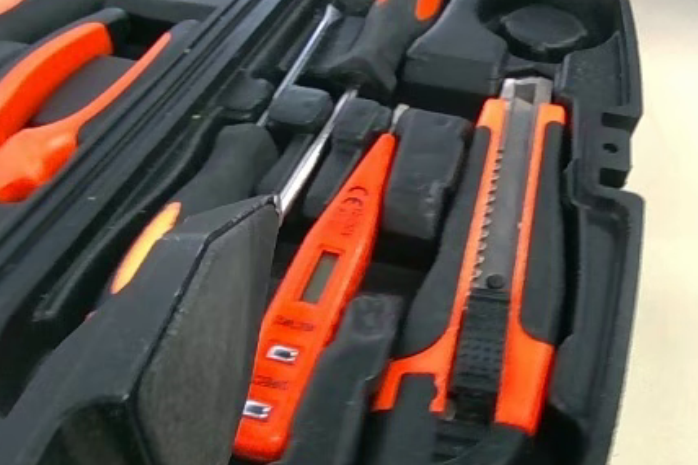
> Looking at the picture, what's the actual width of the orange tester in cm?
about 1.9 cm
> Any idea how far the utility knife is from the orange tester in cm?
about 4.5 cm
